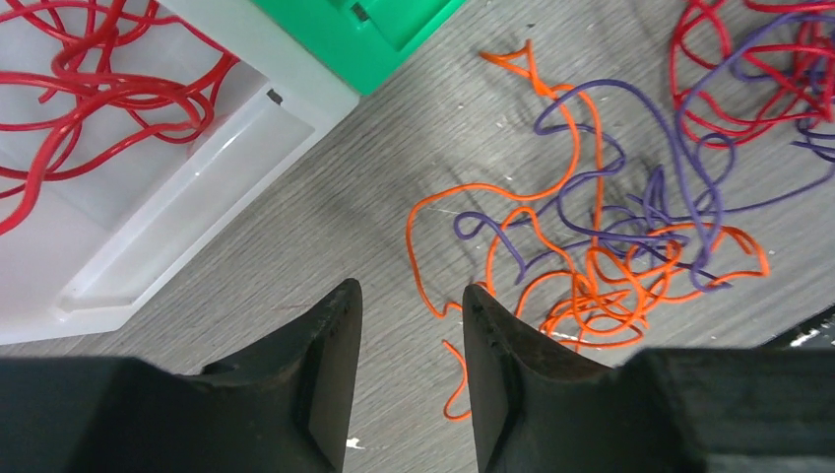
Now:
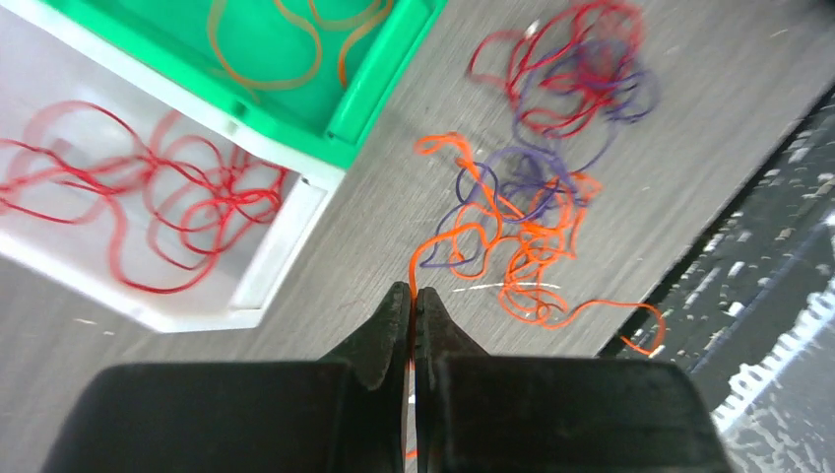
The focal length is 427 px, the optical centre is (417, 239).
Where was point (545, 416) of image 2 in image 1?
on the gripper
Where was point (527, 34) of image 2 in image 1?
out of view
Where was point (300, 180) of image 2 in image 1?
[265, 93]
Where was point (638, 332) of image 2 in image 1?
hidden
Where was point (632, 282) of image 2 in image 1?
hidden
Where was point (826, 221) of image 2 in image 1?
out of view
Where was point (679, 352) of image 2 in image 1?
hidden
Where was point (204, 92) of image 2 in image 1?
out of view
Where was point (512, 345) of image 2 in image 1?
hidden
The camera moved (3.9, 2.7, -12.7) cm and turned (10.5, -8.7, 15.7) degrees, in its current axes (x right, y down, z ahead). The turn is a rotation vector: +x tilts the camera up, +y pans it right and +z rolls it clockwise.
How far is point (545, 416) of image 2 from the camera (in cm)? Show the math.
Same point in image 1: it moves with the camera, so can't triangulate
Depth by eye ≈ 3.2 cm
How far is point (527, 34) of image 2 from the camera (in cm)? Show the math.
Same point in image 1: out of view, so can't triangulate
Depth by eye ≈ 27.5 cm
